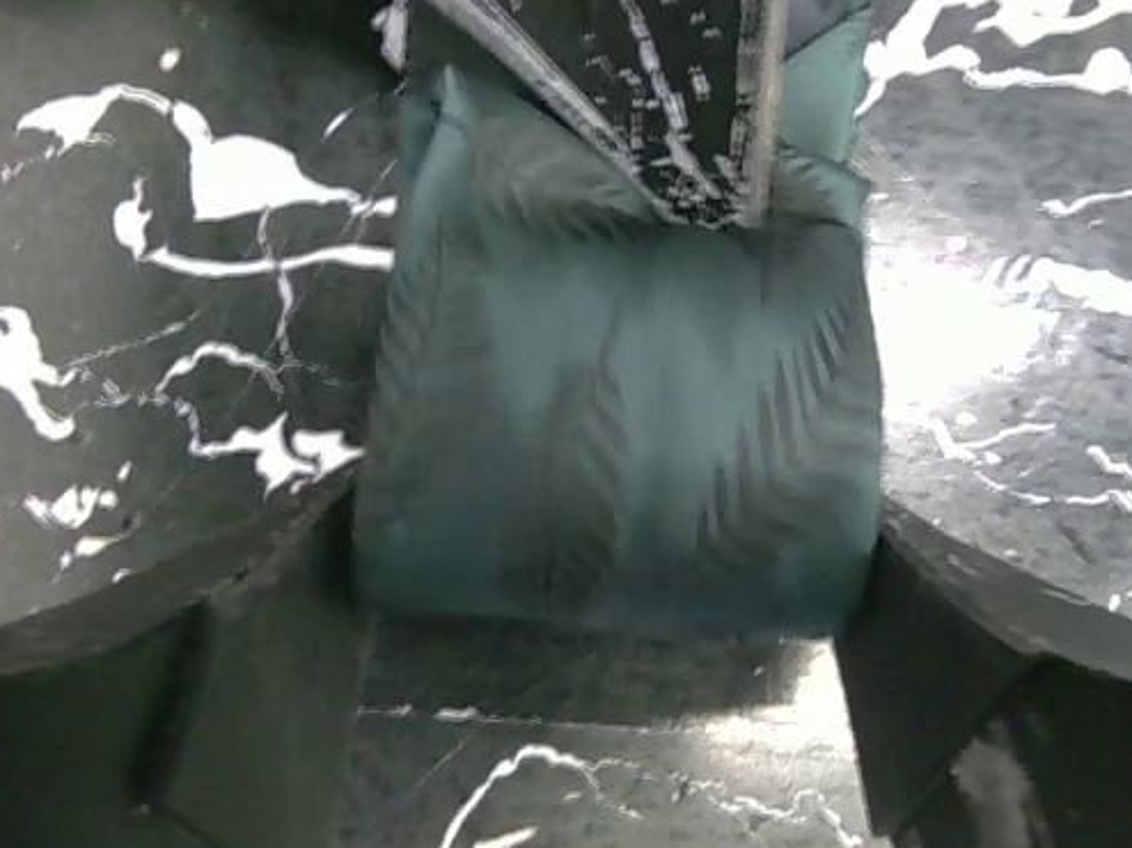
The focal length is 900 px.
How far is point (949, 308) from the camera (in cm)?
16.2
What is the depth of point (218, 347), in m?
0.151
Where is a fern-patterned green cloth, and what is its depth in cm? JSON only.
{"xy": [622, 434], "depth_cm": 10.9}
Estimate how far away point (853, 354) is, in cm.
11.4
